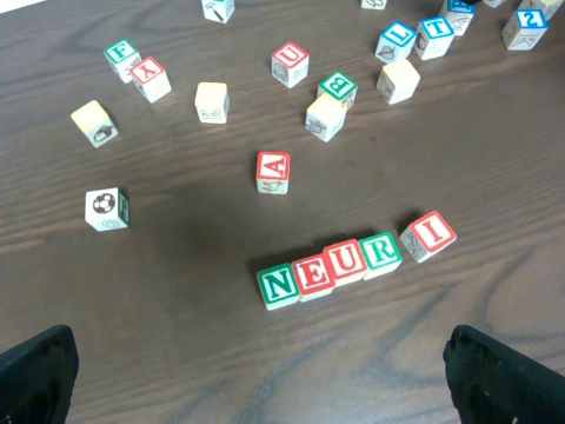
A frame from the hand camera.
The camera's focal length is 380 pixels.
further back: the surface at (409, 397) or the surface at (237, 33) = the surface at (237, 33)
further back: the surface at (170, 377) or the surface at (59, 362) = the surface at (170, 377)
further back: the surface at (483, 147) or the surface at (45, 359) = the surface at (483, 147)
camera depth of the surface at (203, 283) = 34.4 cm
